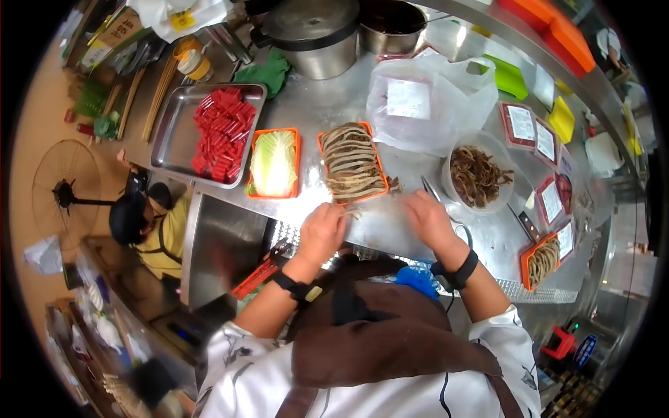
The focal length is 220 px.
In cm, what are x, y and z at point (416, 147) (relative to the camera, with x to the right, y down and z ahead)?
(17.2, -11.9, 43.1)

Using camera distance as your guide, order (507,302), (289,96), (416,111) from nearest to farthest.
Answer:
(507,302) < (416,111) < (289,96)

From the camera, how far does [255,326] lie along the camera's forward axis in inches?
11.73

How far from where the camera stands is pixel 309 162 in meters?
0.497

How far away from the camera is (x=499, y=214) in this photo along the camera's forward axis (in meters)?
0.436

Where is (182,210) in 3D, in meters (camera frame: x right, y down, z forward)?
(-0.684, 0.036, 0.774)

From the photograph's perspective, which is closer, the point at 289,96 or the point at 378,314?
the point at 378,314

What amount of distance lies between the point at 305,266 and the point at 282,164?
0.223 metres

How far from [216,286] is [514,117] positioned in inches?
51.03

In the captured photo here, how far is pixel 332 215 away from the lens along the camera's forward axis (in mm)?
373

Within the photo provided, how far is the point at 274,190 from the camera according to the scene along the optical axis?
18.25 inches

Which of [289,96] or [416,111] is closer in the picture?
[416,111]

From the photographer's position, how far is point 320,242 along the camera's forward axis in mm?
368

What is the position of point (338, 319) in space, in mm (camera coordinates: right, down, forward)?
(2, 157, 255)

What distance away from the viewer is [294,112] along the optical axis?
511mm

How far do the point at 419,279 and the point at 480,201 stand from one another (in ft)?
0.681

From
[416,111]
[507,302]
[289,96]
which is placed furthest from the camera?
[289,96]

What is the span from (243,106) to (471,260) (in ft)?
2.065

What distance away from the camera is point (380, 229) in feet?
1.541

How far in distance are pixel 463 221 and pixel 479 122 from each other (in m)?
0.231

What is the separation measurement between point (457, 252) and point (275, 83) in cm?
56.8

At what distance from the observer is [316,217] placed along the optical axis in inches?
15.19
